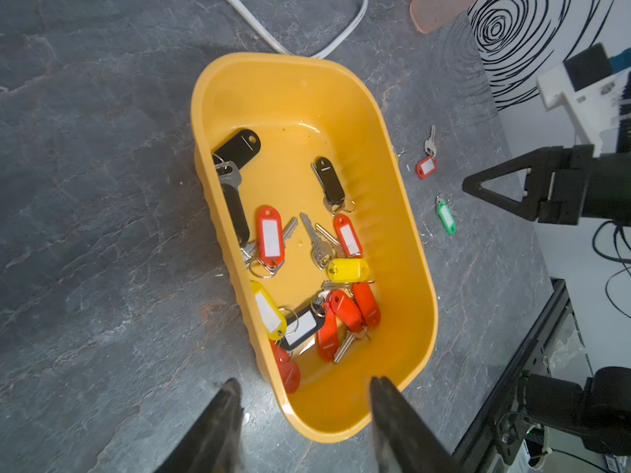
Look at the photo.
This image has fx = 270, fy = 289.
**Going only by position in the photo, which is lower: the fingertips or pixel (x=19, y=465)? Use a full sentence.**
In the photo, pixel (x=19, y=465) appears lower than the fingertips.

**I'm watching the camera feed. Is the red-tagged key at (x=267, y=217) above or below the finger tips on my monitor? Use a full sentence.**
The red-tagged key at (x=267, y=217) appears above the finger tips in the camera image.

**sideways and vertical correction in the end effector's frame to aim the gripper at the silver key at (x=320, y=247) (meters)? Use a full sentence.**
The gripper should go 0.014 meters to the right and 0.033 meters down.

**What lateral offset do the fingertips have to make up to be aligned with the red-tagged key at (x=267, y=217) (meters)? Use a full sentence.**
Laterally, the red-tagged key at (x=267, y=217) lies away from the gripper tips by 0.033 meters to the left.

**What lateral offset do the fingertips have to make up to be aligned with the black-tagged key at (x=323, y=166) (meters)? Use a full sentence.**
Laterally, the black-tagged key at (x=323, y=166) lies away from the gripper tips by 0.017 meters to the right.

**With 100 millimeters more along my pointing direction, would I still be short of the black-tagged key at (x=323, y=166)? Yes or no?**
Yes

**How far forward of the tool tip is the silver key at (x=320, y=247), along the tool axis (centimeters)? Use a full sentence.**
In the pointing direction, the distance still to close between the jaws and the silver key at (x=320, y=247) is 16.1 centimeters.

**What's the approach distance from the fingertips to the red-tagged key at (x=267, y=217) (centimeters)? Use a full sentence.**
Only counting the approach direction, the red-tagged key at (x=267, y=217) is forward of the fingertip plane by 14.7 centimeters.

